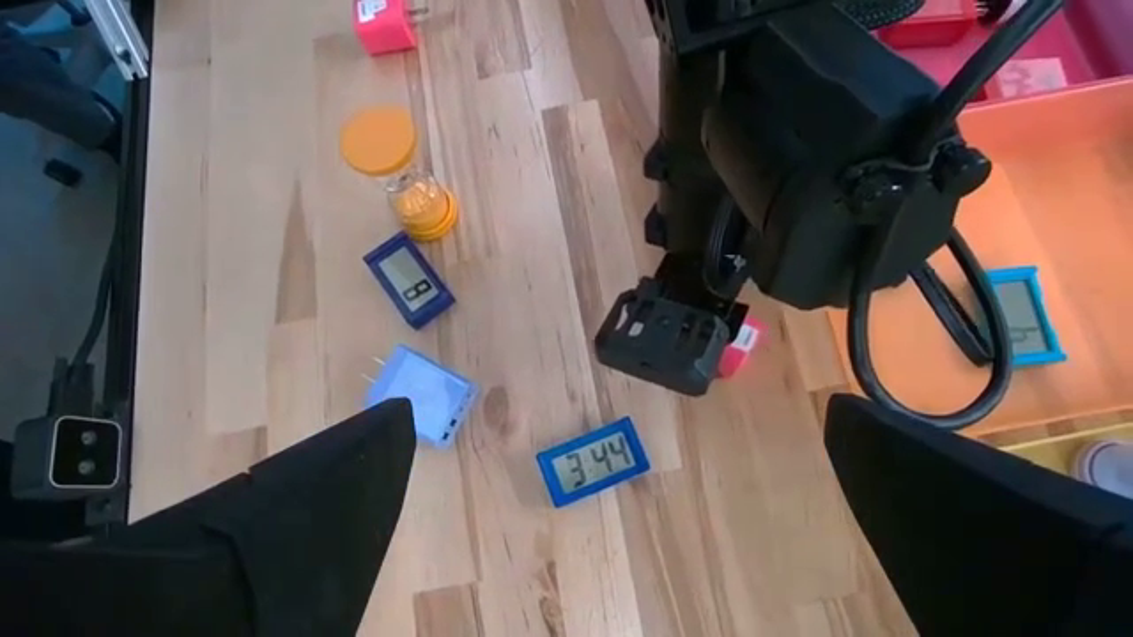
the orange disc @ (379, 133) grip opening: 4 cm
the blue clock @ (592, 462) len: 6 cm
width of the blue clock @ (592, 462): 3 cm
